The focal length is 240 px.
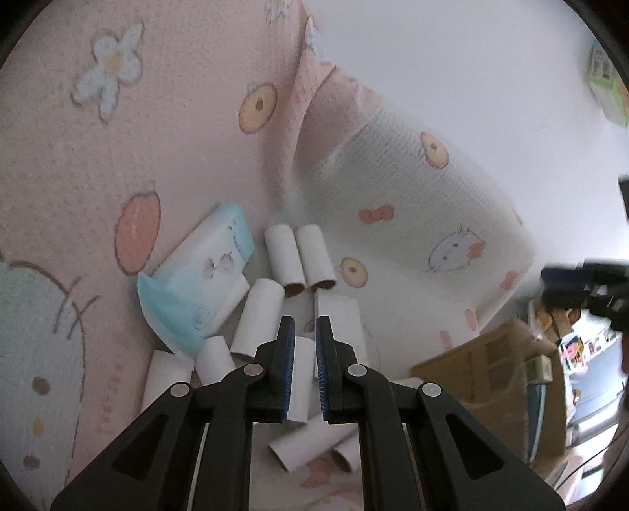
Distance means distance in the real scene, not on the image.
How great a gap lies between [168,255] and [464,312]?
2.084 feet

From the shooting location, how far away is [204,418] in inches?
2.52

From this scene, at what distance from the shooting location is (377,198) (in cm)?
38.9

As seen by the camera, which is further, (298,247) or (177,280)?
(298,247)

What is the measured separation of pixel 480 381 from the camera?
23.2 cm

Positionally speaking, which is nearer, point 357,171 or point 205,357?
point 205,357

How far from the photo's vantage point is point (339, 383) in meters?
0.075

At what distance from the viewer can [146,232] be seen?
180 mm

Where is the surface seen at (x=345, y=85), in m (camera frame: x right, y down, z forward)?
(0.048, -0.250, 0.265)

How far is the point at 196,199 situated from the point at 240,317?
0.159 meters

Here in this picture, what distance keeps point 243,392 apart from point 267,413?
0.010m

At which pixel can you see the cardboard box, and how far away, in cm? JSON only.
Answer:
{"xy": [484, 366], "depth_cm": 23.4}

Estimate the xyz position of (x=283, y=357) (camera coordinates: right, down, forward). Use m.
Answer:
(-0.011, 0.035, 0.087)

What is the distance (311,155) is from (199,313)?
27.3cm

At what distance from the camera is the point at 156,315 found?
0.594 ft

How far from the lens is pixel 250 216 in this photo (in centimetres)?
36.2

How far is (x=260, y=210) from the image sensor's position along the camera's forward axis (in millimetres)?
375

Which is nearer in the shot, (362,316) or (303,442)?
(303,442)

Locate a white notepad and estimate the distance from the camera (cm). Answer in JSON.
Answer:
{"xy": [338, 318], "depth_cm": 35.0}
